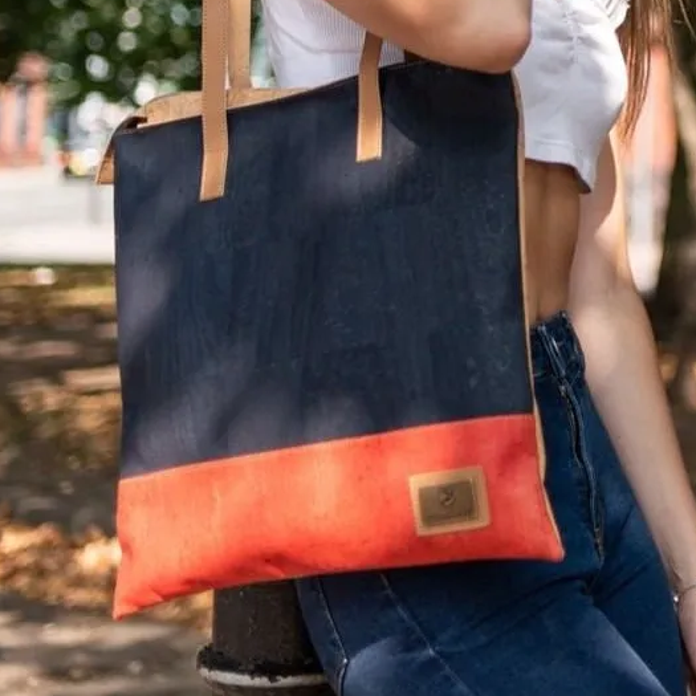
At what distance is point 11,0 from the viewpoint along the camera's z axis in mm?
15280

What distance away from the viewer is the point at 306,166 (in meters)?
1.53

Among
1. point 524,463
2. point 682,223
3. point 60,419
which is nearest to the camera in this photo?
point 524,463

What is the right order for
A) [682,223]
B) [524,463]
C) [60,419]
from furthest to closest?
[682,223]
[60,419]
[524,463]

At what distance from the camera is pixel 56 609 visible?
18.8 feet

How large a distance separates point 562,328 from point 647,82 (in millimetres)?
428

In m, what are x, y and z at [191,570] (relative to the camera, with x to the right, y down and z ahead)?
(-0.14, 0.19, 1.58)

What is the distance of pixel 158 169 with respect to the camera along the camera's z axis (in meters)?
1.60

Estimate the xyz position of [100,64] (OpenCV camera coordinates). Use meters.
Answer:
(-2.33, -2.66, 16.89)

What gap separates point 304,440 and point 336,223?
0.19 metres

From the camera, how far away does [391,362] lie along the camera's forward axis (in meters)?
1.51

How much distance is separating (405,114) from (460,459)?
0.29 meters

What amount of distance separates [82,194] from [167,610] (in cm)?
4388

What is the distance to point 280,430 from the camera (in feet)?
5.04

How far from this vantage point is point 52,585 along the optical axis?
235 inches

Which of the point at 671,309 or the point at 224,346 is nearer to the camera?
the point at 224,346

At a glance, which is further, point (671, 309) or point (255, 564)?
point (671, 309)

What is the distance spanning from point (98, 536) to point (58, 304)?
25.6ft

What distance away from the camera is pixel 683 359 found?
30.8ft

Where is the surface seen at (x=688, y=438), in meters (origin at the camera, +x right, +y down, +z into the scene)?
(1.61, 0.43, 8.52)

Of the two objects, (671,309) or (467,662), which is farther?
(671,309)

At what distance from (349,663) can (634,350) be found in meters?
0.56

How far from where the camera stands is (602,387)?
75.6 inches
